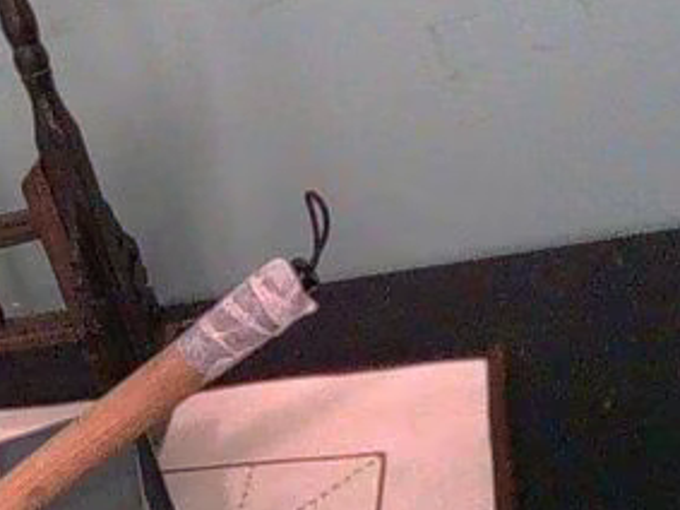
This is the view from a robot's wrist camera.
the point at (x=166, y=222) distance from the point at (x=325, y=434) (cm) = 16.8
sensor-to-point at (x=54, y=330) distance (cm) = 37.3
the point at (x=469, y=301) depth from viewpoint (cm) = 43.9
